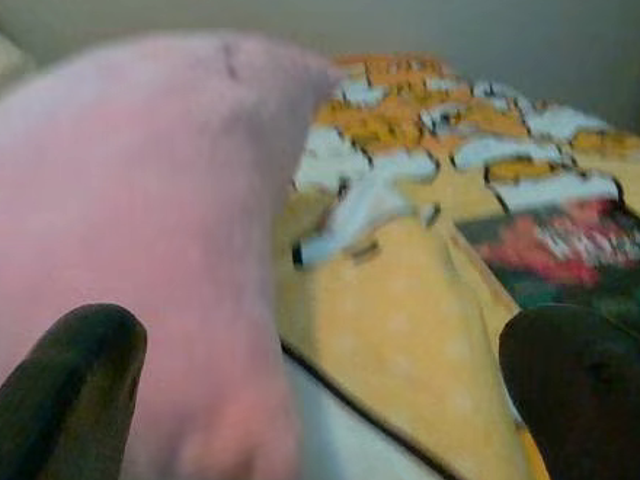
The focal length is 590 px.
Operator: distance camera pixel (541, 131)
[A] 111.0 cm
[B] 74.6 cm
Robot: B
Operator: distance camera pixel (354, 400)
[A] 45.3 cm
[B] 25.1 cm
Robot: B
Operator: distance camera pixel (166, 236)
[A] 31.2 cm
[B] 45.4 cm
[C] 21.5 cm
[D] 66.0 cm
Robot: C
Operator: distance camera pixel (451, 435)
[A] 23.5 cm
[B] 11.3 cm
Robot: A
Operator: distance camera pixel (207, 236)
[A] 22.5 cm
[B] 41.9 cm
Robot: A
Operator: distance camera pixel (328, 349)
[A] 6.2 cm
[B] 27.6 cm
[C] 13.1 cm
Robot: B
